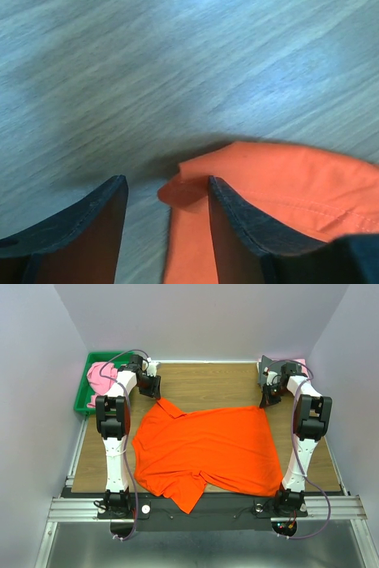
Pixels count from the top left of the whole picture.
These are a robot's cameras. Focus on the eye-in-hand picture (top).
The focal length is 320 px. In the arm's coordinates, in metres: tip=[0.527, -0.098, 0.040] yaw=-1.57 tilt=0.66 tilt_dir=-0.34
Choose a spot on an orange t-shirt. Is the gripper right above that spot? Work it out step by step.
Orange t-shirt: at (290, 187)
Going straight down, the gripper lands at: (159, 169)
Offset right in the picture ≈ 0.077 m
Offset up in the picture ≈ -0.018 m
Picture right, in the arm's axes = (cos(yaw), sin(yaw)) = (cos(-1.57), sin(-1.57)) = (0.001, -1.000)
Picture up, in the arm's axes = (-sin(yaw), cos(yaw)) = (1.000, 0.001)
Move = offset right * picture right + offset up * picture up = 0.077 * (0.001, -1.000) + (-0.018) * (1.000, 0.001) = (-0.018, -0.077) m
New position = tip + move = (0.527, -0.098) + (-0.018, -0.077) = (0.509, -0.175) m
Length of the move = sqrt((-0.018)^2 + (-0.077)^2) = 0.079 m
Lined up (within 0.02 m)? 0.079 >= 0.02, so no
